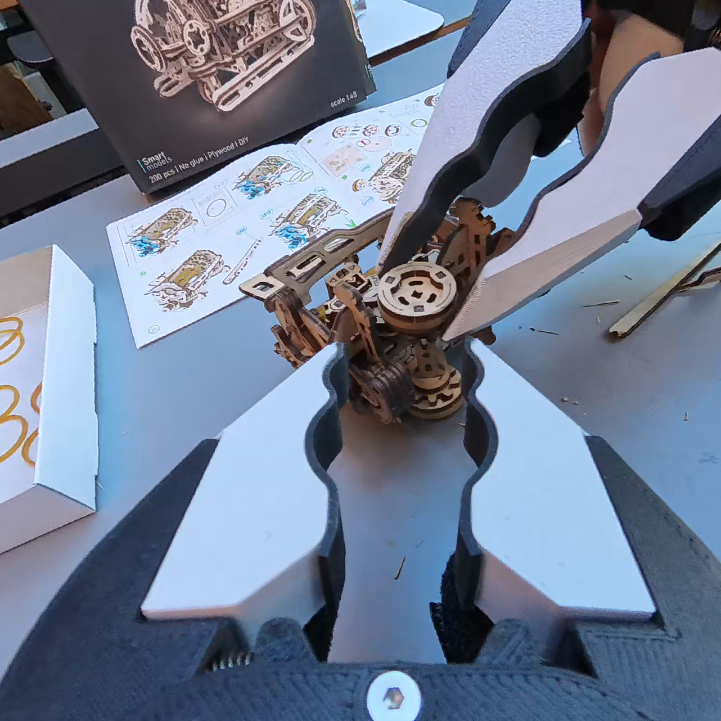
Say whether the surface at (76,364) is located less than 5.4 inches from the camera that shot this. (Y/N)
N.

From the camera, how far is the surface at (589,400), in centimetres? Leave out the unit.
18.6

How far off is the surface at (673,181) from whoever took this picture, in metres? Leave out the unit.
0.111

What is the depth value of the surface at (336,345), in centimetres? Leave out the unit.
12.9

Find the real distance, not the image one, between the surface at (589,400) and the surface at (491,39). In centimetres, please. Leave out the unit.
13.7

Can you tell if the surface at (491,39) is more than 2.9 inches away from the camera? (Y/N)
Y.

